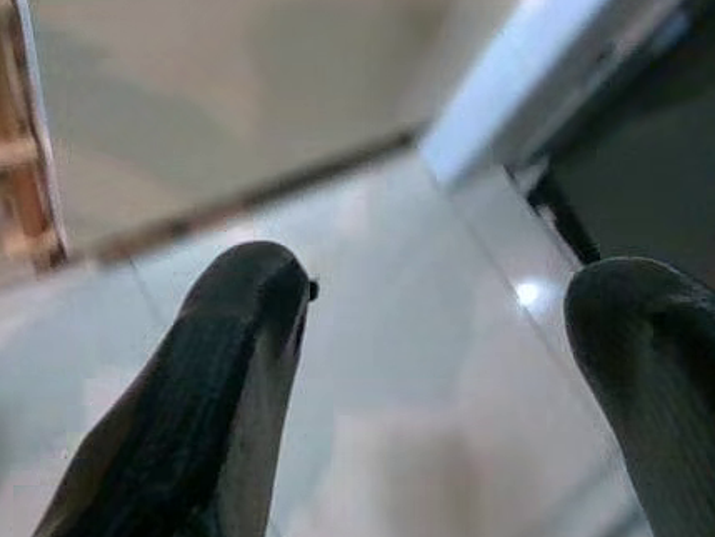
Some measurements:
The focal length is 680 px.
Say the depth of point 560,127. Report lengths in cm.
Looks like 99.6 cm.
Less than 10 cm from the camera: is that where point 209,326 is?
yes
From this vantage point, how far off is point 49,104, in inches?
Looks like 20.9 in.
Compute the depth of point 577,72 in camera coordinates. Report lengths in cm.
The depth is 84.8 cm.
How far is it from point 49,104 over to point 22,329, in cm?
Estimated: 37.7 cm.
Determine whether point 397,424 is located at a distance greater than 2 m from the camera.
no
